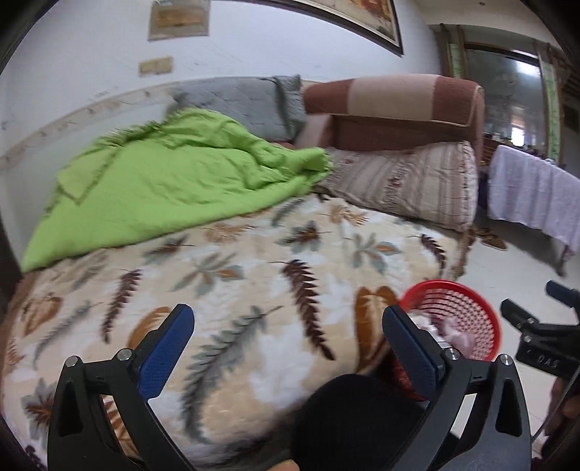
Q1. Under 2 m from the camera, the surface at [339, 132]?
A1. yes

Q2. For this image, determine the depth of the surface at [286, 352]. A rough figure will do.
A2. About 0.28 m.

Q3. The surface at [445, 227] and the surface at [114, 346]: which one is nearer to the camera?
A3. The surface at [114, 346], it seems.

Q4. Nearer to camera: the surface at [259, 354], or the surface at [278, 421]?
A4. The surface at [278, 421] is closest.

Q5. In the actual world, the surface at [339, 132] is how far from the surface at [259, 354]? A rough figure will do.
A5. I'd say 1.11 m.

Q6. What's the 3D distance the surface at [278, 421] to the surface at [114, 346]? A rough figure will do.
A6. ~0.28 m

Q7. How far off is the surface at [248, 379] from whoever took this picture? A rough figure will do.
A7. About 0.24 m.

